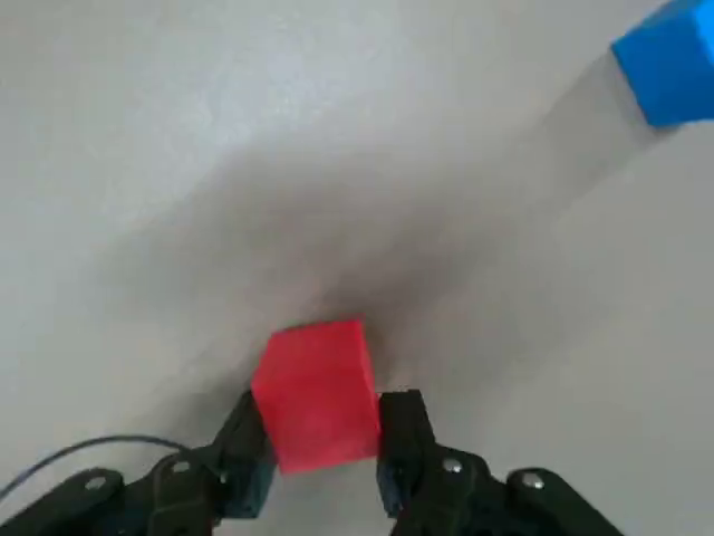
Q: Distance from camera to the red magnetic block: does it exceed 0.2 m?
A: nope
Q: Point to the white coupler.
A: I don't see any white coupler in this image.
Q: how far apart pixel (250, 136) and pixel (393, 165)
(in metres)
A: Approximately 0.052 m.
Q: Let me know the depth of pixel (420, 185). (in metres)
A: Its depth is about 0.160 m.
